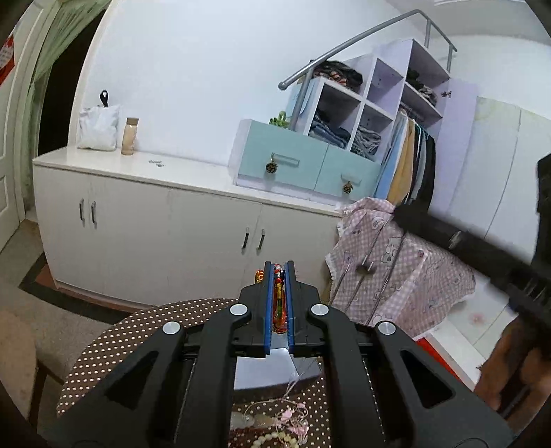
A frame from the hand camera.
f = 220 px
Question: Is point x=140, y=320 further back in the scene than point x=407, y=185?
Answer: No

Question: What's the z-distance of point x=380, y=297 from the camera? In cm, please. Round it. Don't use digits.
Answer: Seventy-seven centimetres

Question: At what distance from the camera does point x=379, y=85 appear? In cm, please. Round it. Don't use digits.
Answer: One hundred three centimetres

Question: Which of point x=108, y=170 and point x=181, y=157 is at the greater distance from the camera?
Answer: Point x=181, y=157

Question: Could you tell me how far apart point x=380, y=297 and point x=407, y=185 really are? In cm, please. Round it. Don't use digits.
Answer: Sixty-six centimetres

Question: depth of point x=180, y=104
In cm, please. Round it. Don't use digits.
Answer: Ninety-seven centimetres

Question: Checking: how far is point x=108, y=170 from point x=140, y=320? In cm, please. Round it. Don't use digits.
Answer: Sixty-eight centimetres

